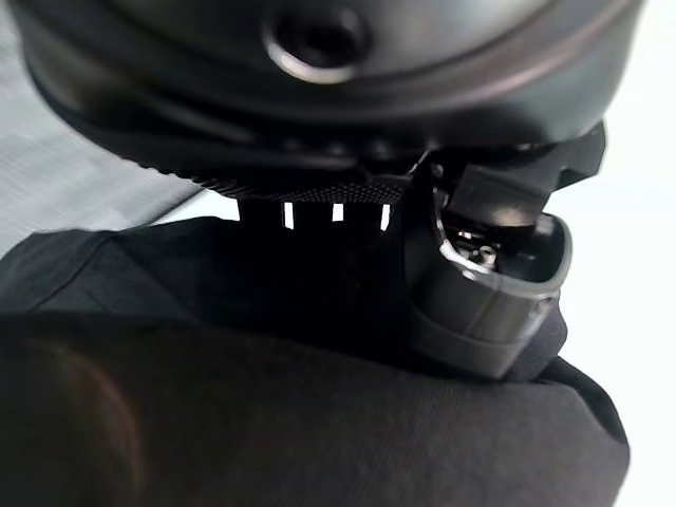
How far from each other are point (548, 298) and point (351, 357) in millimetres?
41

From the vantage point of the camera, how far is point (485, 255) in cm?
6.8

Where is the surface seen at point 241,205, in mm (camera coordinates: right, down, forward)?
(-33, -18, 93)

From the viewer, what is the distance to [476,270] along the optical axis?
6.1 centimetres

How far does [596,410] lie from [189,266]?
0.119 m

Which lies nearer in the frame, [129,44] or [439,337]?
[129,44]

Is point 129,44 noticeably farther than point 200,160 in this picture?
No

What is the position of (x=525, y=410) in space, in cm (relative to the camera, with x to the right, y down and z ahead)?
(3.8, 3.2, 7.1)

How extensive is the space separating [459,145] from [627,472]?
0.091 metres

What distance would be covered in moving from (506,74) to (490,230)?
3.4 cm

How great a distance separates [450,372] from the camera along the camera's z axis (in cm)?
7.2

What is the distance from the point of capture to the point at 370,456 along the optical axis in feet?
0.177

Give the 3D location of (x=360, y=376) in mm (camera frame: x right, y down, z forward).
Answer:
(1, 22, 62)

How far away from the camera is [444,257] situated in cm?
6.2

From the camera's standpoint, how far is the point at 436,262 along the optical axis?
0.206ft

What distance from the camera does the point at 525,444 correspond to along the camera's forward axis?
0.066 m

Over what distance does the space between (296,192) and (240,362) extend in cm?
4.1

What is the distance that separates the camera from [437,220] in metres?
0.065

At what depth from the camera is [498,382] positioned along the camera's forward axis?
7.4 centimetres

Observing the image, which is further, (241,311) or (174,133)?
(241,311)

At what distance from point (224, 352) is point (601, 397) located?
0.106 metres
